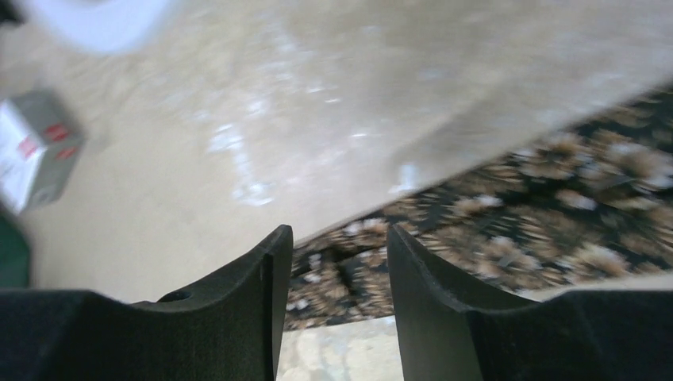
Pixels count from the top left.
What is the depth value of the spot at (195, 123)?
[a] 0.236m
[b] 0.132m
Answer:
a
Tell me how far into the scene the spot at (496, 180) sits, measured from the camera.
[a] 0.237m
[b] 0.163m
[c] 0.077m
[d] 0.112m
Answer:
b
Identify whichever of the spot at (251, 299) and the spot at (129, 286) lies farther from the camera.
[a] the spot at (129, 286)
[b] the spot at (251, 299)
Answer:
a
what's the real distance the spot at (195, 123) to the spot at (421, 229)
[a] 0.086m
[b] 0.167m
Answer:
b
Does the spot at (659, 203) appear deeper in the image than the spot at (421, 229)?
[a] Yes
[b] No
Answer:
b
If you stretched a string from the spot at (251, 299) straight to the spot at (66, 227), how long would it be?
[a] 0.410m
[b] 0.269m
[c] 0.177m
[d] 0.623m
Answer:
a
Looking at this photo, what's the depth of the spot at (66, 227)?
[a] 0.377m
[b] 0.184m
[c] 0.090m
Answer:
a
